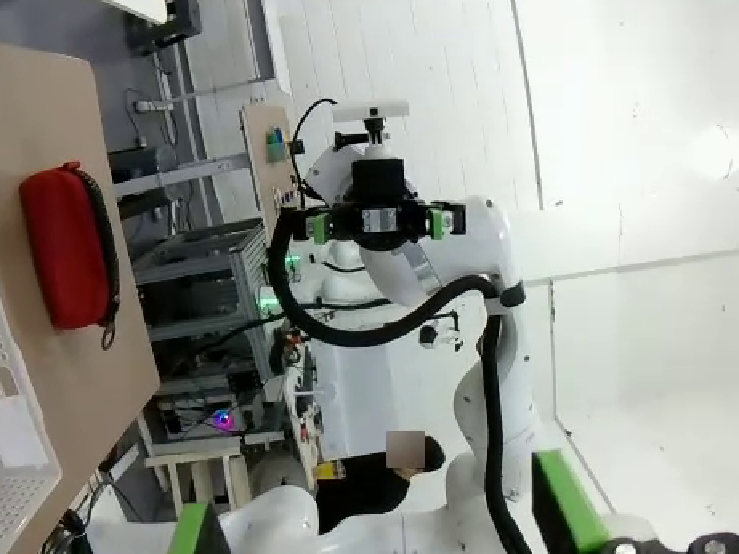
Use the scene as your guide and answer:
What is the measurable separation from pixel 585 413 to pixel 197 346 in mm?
3333

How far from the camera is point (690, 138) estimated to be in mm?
3860

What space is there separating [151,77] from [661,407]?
14.891 feet

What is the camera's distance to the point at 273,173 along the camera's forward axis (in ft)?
8.14

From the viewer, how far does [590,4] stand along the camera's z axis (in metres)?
3.68

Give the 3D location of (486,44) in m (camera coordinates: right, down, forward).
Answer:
(0.828, -1.662, 3.863)

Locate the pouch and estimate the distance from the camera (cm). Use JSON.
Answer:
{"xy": [71, 245], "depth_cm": 66.0}

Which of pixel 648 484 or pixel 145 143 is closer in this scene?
pixel 145 143

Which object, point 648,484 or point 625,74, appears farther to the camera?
point 625,74

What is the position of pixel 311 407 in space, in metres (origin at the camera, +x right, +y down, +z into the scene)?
(-0.255, 0.576, 2.521)

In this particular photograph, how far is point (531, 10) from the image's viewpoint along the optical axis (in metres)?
3.75

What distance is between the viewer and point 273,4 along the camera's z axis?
10.537 feet

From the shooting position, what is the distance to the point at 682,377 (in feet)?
14.34

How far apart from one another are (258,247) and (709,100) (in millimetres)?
3495

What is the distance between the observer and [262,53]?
326.4cm

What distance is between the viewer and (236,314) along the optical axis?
2.46m

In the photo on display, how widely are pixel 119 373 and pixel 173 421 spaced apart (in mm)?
2077

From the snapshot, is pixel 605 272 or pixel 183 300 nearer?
pixel 183 300
